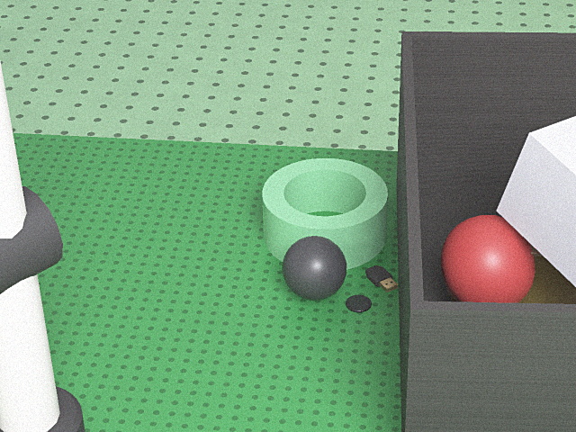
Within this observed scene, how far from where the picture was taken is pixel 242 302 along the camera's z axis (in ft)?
3.817

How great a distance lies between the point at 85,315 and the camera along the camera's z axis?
115.4 centimetres

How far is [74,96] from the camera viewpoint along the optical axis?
2.989 meters

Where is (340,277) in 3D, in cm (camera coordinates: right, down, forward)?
(4.5, 5.3, 114.0)

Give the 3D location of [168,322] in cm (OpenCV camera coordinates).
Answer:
(-10.3, 9.2, 114.3)

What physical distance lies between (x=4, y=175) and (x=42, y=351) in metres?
0.156

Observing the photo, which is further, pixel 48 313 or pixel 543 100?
pixel 543 100

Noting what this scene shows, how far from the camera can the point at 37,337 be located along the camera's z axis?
942 millimetres

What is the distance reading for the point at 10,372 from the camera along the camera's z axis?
3.103ft

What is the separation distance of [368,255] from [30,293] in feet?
1.253

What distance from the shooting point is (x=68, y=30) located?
3255 millimetres

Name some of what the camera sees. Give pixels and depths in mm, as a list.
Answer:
- plug [381,278]: 1176 mm

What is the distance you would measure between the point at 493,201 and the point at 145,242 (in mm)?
337

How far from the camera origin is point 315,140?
110.93 inches

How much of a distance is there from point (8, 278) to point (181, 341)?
0.262 m

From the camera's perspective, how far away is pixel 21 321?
3.030 feet

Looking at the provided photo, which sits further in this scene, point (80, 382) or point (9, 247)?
point (80, 382)

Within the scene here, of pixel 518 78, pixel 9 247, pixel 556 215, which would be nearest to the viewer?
pixel 9 247
